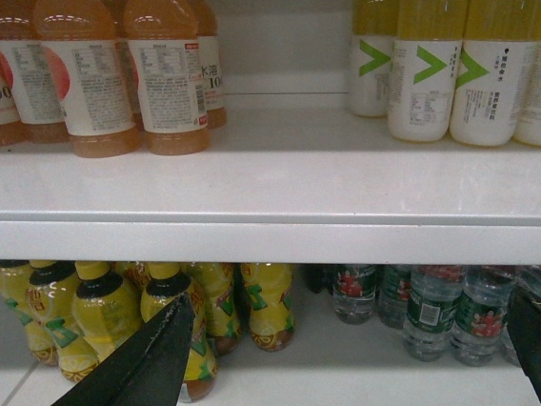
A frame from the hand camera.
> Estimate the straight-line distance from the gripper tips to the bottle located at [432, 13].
13.7 inches
